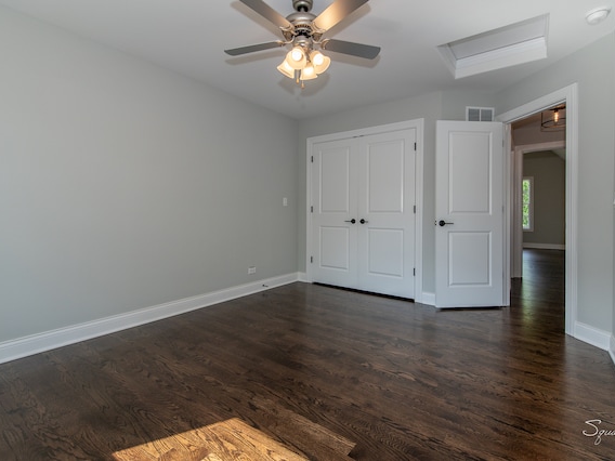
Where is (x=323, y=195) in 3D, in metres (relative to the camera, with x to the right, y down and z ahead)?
(0.25, -0.54, 4.66)

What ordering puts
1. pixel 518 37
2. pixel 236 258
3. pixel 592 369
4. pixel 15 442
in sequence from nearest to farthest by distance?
pixel 15 442, pixel 592 369, pixel 518 37, pixel 236 258

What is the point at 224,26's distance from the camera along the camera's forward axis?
243 cm

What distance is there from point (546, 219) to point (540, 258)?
100 inches

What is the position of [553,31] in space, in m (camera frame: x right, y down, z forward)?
(1.98, -1.59, 2.37)

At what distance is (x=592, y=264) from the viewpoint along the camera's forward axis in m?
2.49

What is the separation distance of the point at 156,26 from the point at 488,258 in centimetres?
400

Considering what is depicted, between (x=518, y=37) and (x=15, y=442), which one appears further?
(x=518, y=37)

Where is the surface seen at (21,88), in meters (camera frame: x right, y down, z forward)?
(-2.15, -1.07, 2.34)

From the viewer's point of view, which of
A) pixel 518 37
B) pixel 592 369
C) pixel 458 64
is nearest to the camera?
pixel 592 369

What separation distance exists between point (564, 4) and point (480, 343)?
260 cm

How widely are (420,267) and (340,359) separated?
78.1 inches

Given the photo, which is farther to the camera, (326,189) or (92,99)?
(326,189)

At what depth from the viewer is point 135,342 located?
103 inches

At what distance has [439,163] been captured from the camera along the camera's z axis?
11.5 ft

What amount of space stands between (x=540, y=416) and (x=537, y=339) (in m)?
1.24

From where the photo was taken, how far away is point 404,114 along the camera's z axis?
12.7 ft

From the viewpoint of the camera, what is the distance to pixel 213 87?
11.9ft

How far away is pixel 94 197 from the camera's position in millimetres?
2712

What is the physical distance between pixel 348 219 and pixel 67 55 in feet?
11.3

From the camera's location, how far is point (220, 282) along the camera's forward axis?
3774mm

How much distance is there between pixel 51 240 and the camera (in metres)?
2.49

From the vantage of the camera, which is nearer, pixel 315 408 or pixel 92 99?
pixel 315 408
